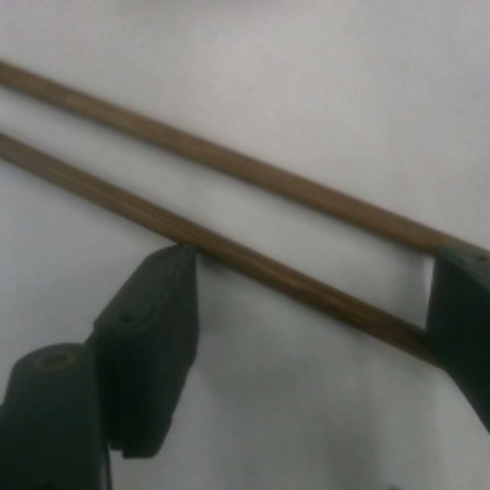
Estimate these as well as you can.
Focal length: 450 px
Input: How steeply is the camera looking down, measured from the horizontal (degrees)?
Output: 88 degrees
